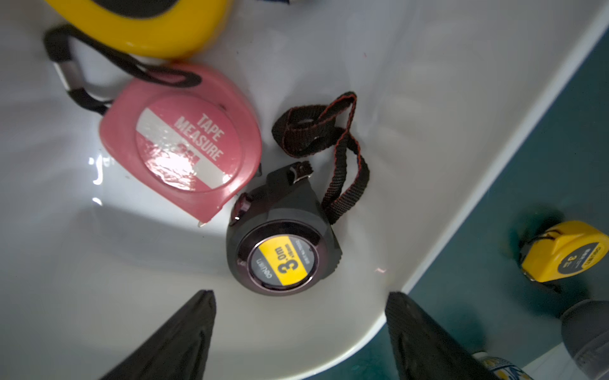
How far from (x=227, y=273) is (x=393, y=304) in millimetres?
103

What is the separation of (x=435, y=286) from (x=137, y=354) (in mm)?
247

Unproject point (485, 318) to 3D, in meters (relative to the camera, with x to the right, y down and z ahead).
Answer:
(0.237, 0.162, 0.274)

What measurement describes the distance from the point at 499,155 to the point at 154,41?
0.12 metres

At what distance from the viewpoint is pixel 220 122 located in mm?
88

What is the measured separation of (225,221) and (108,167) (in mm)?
64

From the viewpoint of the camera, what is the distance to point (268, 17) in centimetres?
9.2

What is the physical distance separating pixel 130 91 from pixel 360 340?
14.4 centimetres

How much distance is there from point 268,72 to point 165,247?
4.57 inches

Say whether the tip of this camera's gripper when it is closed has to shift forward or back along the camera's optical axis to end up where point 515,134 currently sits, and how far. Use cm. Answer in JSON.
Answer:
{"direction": "back", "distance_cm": 3.0}

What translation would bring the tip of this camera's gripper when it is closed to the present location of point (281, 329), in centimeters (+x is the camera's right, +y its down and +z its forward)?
(-1.2, 3.1, 3.3)

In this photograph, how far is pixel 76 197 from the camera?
0.10 meters

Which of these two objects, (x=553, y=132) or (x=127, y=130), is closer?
(x=127, y=130)

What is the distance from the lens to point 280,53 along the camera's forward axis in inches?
3.91

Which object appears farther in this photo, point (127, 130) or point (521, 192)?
point (521, 192)

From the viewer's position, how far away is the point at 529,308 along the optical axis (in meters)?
0.29

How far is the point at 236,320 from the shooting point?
0.414ft

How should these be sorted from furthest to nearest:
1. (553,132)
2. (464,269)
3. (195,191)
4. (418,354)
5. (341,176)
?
1. (464,269)
2. (553,132)
3. (341,176)
4. (195,191)
5. (418,354)

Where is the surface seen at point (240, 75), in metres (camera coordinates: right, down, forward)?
(-0.029, -0.048, 0.101)

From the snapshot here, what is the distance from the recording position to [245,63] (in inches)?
3.90

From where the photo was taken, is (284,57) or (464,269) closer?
(284,57)

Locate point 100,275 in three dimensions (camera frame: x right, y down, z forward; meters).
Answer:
(-0.108, 0.046, 0.114)

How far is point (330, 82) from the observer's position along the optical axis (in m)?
0.11

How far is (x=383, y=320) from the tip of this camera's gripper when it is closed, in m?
0.04

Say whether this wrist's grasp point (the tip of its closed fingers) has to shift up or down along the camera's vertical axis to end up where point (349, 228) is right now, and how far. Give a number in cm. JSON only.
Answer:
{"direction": "up", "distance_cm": 2.5}

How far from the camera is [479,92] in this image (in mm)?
76

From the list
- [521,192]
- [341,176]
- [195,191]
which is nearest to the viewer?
[195,191]
